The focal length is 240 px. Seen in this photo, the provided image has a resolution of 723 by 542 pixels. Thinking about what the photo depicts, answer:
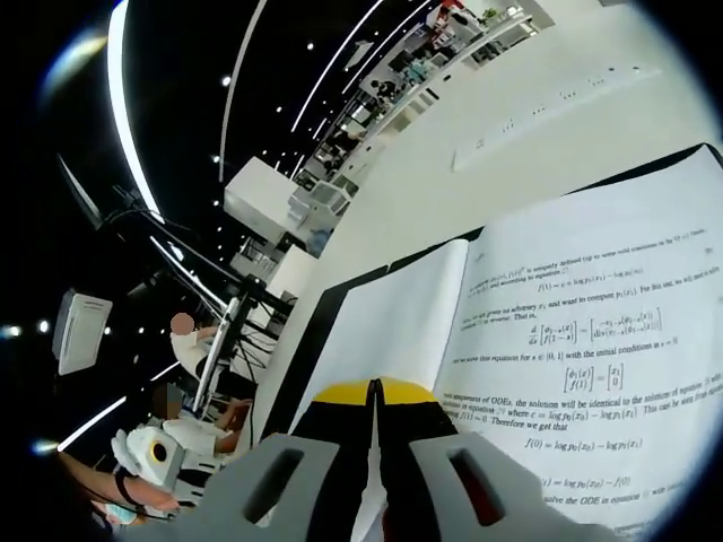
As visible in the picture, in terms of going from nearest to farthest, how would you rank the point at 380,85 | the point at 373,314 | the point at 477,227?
the point at 477,227 < the point at 373,314 < the point at 380,85

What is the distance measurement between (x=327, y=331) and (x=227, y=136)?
13.821 feet

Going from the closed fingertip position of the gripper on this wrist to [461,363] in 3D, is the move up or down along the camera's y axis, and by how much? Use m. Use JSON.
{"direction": "up", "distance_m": 0.021}

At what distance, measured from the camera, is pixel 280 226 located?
13.313 feet

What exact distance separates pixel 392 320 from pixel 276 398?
0.264 m

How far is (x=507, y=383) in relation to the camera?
0.246 ft

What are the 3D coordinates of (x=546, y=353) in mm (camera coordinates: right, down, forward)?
(65, 29, 68)

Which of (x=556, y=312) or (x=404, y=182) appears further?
(x=404, y=182)

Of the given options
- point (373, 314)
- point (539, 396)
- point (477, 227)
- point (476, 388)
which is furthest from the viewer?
point (373, 314)

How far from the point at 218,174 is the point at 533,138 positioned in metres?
4.805

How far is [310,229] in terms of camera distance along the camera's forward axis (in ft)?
13.481

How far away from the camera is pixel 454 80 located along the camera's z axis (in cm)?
136.3

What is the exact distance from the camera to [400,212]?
0.312 m

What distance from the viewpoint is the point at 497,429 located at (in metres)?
0.066

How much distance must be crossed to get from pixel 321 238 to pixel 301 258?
2.100 meters

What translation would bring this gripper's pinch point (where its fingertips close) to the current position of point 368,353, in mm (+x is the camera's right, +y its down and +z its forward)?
(-5, -1, 55)

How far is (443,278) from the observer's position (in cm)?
14.9

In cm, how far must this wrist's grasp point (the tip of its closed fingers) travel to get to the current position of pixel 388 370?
2.3

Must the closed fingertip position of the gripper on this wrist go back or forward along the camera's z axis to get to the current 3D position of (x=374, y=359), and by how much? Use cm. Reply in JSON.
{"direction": "forward", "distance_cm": 4.4}

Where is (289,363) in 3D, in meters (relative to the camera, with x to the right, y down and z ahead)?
(-0.132, 0.141, 0.355)

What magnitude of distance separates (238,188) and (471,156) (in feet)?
15.644

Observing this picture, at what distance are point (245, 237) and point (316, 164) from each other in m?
2.198

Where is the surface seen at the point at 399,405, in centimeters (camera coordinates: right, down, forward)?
(1.1, 4.9, 8.0)

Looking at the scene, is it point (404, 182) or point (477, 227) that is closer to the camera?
point (477, 227)

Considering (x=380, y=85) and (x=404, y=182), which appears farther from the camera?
(x=380, y=85)

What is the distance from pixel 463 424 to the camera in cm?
8.0

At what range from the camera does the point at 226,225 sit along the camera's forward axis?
14.508ft
